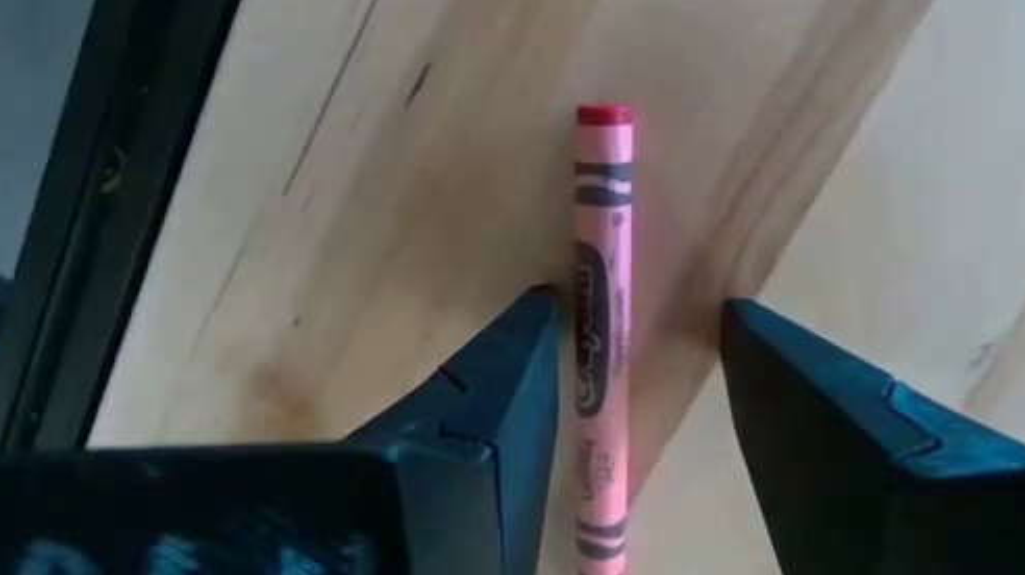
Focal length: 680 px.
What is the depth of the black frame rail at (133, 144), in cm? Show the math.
True size ≈ 2.2 cm
Endpoints: (59, 120), (181, 161)
Size in pixels = √((181 − 59)² + (161 − 120)²) = 129 px
Depth = focal length × true size / size in pixels = 680 × 2.2 / 129 = 11.6 cm
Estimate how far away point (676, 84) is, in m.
0.102
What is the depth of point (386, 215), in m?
0.110
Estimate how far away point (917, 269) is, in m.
0.105
